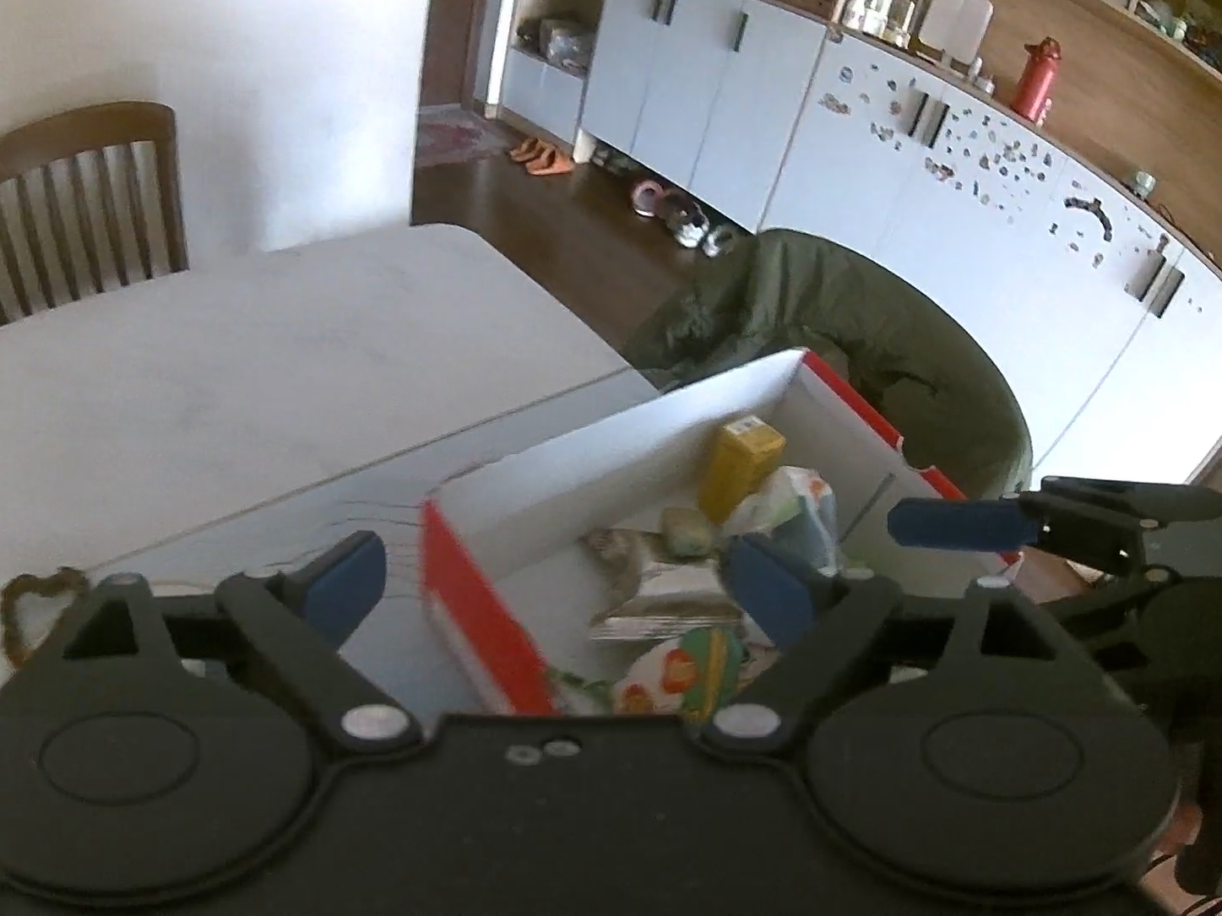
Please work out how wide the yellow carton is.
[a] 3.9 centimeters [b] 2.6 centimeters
[a] 3.9 centimeters
